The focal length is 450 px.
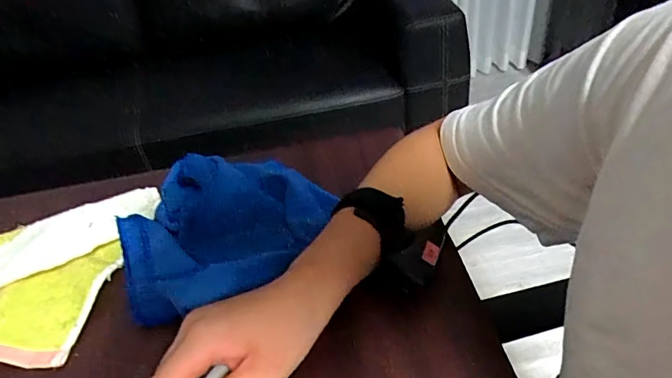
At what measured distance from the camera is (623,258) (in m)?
0.25

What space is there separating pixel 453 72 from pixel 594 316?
1535 millimetres

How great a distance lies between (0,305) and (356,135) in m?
1.26

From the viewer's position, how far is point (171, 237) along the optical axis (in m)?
0.42

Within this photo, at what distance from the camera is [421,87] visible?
158.6 cm

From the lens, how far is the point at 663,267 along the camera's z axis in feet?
0.74

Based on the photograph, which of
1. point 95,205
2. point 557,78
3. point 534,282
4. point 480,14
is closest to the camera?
point 557,78

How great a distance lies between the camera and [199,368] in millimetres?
259

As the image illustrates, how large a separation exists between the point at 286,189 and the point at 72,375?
0.24m

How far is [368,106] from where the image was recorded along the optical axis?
152.2 centimetres

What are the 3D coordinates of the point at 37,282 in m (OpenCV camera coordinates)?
(-0.286, 0.089, 0.435)

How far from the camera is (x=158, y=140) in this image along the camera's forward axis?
540 mm

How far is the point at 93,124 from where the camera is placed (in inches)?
20.09

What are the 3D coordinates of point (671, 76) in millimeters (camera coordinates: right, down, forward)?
(171, -57, 230)

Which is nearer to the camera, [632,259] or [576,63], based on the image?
[632,259]

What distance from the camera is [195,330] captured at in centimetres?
26.4

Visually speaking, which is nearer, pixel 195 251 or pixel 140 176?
pixel 195 251

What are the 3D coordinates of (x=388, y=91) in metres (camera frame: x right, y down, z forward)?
(0.177, -0.327, 1.526)

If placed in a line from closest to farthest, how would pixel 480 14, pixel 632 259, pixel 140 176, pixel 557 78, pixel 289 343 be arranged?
pixel 632 259, pixel 289 343, pixel 557 78, pixel 140 176, pixel 480 14

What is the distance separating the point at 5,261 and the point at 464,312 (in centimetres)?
44.5

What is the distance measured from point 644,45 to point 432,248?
0.659 feet

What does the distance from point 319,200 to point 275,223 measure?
0.05 metres
